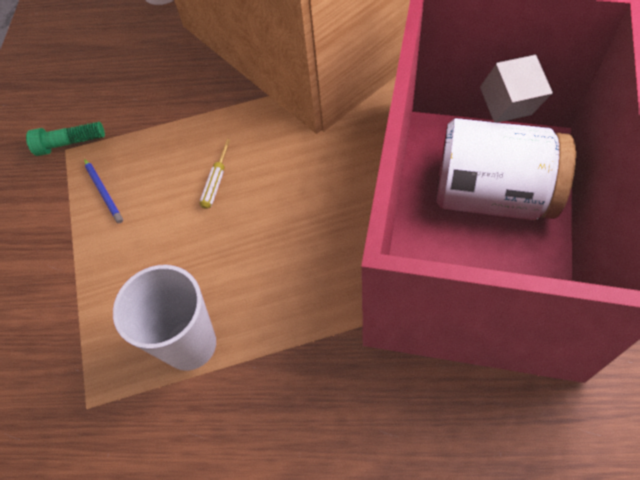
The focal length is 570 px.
the bolt located at column 62, row 137 depth (from camera)	66.4 cm.
the pen located at column 103, row 192 depth (from camera)	64.0 cm.
the surface at column 319, row 335 depth (from camera)	55.0 cm.
